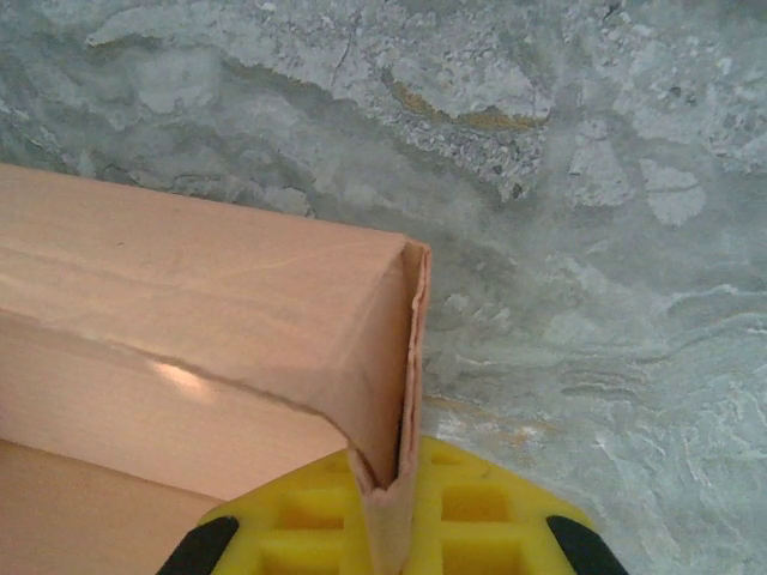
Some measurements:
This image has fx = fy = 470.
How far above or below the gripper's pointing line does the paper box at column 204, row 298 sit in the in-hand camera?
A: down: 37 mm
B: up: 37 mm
B
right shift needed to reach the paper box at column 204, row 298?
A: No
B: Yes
A
